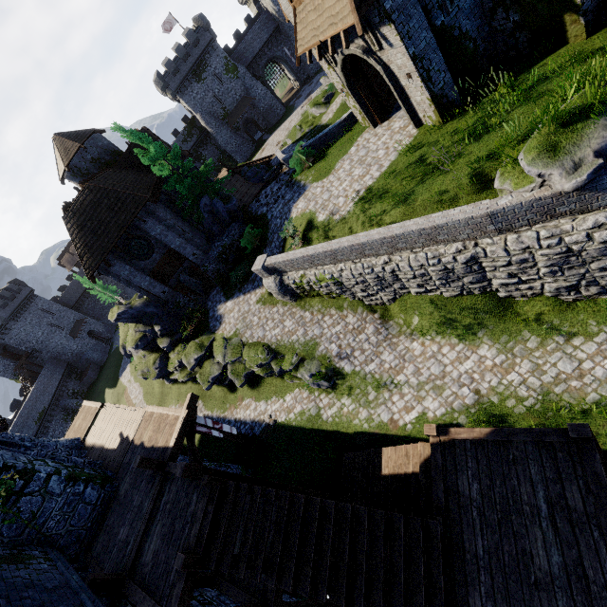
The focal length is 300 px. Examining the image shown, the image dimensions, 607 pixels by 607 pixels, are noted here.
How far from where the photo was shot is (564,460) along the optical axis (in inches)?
239

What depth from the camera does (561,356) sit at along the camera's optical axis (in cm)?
952

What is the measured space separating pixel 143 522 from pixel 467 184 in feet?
48.7

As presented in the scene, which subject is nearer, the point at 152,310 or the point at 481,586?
the point at 481,586

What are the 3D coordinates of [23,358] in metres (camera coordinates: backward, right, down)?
(-46.00, -42.48, 8.41)

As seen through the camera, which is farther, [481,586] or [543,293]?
[543,293]

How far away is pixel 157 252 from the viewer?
2202 centimetres

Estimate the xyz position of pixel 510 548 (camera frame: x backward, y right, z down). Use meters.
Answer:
(-5.97, 4.08, 4.82)

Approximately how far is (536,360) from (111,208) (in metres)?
24.0

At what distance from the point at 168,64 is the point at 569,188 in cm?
5622

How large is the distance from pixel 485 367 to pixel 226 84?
56.9 metres

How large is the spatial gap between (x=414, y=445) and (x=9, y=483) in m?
13.3

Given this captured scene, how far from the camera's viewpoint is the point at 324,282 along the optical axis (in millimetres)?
15062

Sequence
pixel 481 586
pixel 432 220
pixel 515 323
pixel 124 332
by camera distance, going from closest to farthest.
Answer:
pixel 481 586 → pixel 432 220 → pixel 515 323 → pixel 124 332

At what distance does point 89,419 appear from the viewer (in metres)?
19.2

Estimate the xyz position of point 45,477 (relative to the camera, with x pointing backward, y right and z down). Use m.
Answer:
(-10.90, -9.28, 6.25)

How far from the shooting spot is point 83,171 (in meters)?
28.0

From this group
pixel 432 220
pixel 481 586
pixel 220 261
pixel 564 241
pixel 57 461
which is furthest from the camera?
pixel 220 261

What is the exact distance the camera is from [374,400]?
12977 millimetres

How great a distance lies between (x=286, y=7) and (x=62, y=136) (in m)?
26.1

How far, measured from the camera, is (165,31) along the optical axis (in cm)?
5012

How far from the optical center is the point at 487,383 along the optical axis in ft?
34.5

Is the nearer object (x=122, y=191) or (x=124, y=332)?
(x=122, y=191)
